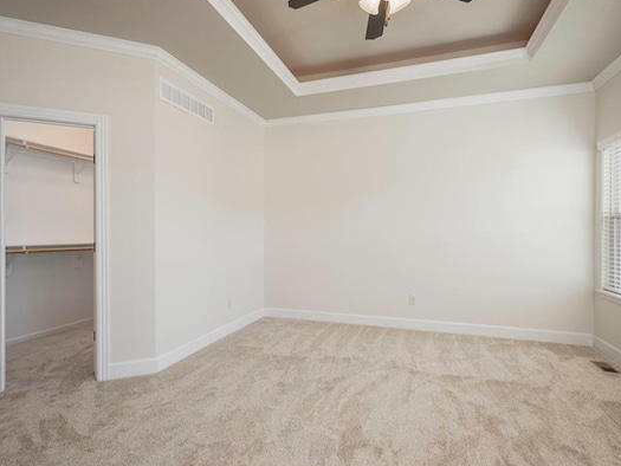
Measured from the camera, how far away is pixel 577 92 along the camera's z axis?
370 cm

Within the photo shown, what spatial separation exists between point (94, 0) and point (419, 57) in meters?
2.98

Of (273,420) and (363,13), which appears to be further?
(363,13)

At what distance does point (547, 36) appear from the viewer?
276 cm

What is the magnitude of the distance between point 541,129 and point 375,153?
1834mm

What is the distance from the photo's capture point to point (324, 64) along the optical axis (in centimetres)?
376

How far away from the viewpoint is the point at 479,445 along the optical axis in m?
1.96

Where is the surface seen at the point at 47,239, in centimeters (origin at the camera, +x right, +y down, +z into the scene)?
(-311, 8, 385)

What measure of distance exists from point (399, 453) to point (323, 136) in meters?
3.76

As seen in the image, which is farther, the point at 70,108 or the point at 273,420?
the point at 70,108

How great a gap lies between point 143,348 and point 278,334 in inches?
62.6

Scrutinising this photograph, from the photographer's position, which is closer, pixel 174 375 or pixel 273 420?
pixel 273 420

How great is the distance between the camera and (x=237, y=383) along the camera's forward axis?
8.83 ft

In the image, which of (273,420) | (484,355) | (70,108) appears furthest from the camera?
(484,355)

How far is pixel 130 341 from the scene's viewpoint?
9.27 feet

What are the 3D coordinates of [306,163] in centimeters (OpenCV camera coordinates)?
(-6, -97, 469)

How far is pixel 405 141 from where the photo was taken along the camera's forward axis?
4.29 meters

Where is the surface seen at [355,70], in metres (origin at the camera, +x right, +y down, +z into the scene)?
(0.51, -1.86, 3.84)

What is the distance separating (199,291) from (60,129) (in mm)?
2711

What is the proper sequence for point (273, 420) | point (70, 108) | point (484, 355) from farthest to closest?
point (484, 355) > point (70, 108) > point (273, 420)

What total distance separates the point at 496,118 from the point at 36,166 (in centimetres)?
533

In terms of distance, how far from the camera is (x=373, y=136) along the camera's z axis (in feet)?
14.5

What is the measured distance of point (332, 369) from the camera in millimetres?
2996
